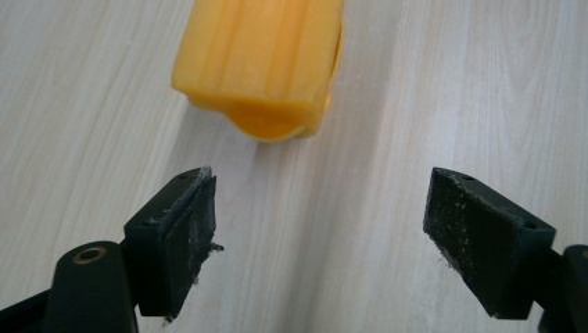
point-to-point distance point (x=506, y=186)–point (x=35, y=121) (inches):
14
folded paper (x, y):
Folded paper not visible
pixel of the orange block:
(x=260, y=63)
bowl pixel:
No bowl in this image
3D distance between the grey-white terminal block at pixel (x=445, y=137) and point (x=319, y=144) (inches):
Not in view
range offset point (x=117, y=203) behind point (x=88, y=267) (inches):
6
